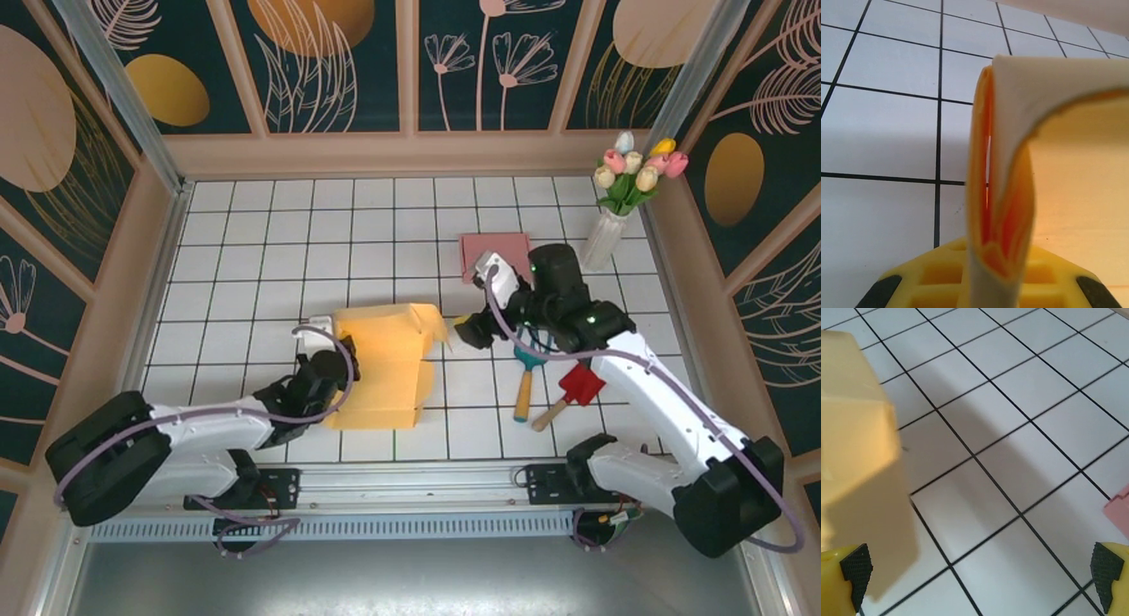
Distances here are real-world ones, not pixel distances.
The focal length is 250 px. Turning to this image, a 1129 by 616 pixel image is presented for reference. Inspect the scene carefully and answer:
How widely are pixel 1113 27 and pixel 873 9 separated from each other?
49.7 centimetres

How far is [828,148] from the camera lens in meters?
0.20

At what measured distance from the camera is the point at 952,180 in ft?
0.69

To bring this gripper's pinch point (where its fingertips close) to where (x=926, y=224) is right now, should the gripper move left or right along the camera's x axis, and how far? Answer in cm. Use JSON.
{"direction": "left", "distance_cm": 3.9}

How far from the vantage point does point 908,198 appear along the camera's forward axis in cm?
19.0

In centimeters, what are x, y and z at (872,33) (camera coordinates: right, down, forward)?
(-12.3, -14.6, 31.0)

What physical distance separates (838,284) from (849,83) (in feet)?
0.59

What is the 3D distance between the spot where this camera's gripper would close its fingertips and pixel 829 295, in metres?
0.11

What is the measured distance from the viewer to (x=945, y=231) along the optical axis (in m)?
0.18

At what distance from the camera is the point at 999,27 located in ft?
1.34

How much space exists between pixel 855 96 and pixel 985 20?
0.27m

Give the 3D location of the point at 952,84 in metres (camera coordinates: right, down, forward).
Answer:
(-0.025, -0.077, 0.285)

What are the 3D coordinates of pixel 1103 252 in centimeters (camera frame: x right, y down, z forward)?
(5.3, 4.1, 10.2)

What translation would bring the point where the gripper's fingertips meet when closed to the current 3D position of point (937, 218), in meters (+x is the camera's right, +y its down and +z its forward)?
(-0.033, 0.012, 0.092)

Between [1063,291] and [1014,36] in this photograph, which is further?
[1014,36]

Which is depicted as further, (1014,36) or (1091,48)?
(1091,48)

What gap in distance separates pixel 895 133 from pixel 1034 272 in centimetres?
18.5

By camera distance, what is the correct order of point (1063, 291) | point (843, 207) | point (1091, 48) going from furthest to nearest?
point (1091, 48) > point (843, 207) > point (1063, 291)

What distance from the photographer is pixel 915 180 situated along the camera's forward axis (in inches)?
7.90

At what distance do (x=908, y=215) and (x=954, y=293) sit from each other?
131 millimetres

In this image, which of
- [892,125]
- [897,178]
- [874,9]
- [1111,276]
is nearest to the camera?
[1111,276]

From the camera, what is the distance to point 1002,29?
404 mm

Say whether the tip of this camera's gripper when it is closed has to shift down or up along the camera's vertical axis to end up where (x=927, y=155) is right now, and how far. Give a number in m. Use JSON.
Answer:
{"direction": "up", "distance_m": 0.033}

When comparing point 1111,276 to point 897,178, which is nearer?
point 1111,276

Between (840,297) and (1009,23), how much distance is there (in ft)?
1.43

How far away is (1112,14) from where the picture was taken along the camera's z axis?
1.737 ft

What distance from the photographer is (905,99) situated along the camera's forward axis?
0.831 feet
